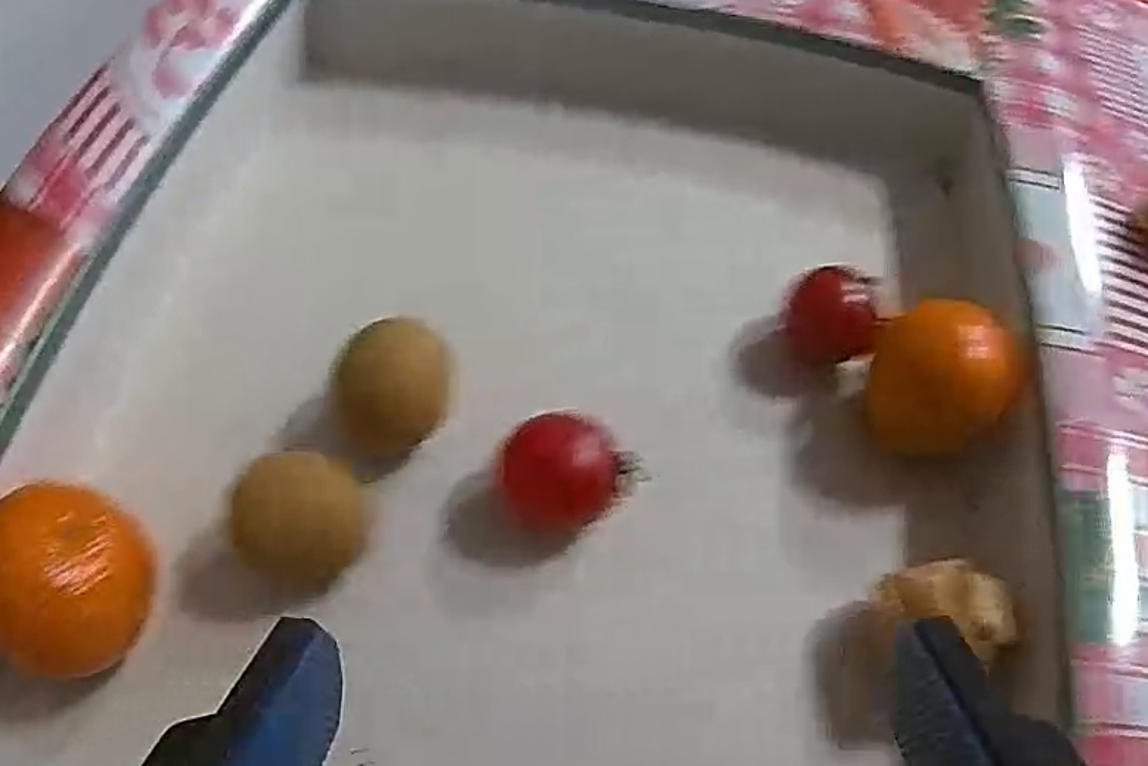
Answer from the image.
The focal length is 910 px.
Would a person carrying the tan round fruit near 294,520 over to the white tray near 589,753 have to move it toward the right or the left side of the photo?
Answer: Right
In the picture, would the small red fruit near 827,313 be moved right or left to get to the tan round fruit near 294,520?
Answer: Left
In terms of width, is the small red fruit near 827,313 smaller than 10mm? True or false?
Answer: False
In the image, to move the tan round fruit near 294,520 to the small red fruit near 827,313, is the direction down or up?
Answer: Up
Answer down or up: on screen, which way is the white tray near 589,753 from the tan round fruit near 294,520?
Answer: Down
